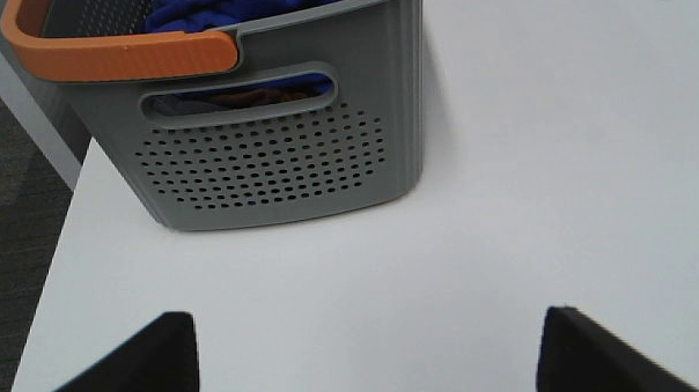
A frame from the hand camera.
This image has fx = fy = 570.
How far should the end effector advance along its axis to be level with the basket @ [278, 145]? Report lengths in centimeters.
27.4 cm
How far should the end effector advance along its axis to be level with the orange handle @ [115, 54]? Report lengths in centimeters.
22.1 cm
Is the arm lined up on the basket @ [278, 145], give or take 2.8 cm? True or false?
false
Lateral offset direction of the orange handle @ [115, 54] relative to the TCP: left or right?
left
